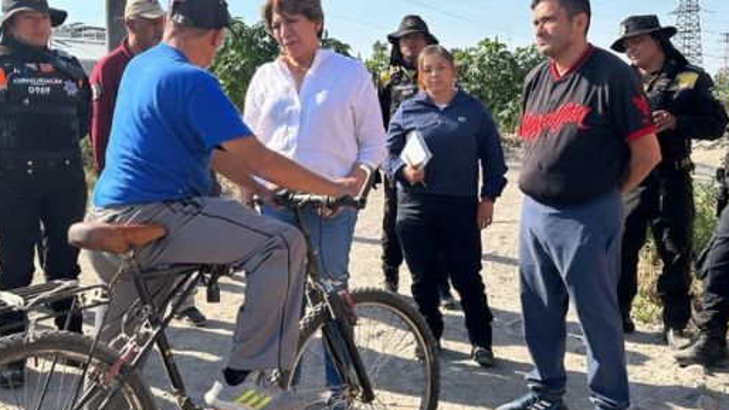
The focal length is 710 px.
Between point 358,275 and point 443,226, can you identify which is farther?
point 358,275

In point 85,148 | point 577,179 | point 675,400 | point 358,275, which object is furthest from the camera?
point 85,148

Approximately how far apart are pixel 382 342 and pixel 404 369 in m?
0.17

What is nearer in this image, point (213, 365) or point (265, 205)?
point (265, 205)

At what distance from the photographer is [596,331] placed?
3423 mm

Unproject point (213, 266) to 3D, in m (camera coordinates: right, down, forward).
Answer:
(-0.56, 0.22, 2.58)

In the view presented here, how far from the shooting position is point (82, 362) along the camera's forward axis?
2.34 m

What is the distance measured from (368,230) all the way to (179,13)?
19.8 ft

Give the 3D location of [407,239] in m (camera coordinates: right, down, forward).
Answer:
(0.26, 0.20, 4.33)

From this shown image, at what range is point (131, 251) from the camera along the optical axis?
2.36 m

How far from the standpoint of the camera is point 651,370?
14.6ft

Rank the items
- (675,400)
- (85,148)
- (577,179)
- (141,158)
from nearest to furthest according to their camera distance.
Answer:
1. (141,158)
2. (577,179)
3. (675,400)
4. (85,148)

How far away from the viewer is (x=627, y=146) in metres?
3.31

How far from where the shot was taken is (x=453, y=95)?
4.36 m

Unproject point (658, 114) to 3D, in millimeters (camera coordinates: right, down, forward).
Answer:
(1786, -555, 4434)

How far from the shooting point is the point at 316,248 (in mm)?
3282

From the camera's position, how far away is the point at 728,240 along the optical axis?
4.23m

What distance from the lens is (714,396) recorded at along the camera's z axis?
4.12 metres

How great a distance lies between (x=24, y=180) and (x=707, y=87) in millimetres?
4115

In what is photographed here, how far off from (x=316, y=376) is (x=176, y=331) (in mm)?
1624

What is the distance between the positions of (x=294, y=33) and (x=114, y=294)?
4.48 feet

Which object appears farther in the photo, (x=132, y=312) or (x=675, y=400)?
(x=675, y=400)

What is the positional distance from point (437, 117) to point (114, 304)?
2.39 metres
